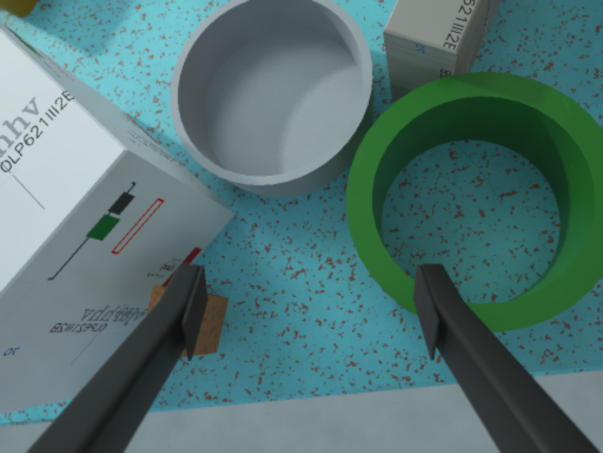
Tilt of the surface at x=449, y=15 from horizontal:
0 deg
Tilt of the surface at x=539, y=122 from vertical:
0 deg
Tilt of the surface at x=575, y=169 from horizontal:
90 deg
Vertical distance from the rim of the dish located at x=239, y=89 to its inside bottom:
26 mm
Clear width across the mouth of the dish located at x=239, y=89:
85 mm
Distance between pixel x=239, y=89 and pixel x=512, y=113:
131 mm
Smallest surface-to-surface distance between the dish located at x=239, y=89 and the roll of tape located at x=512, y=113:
9 mm
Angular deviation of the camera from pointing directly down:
17 deg
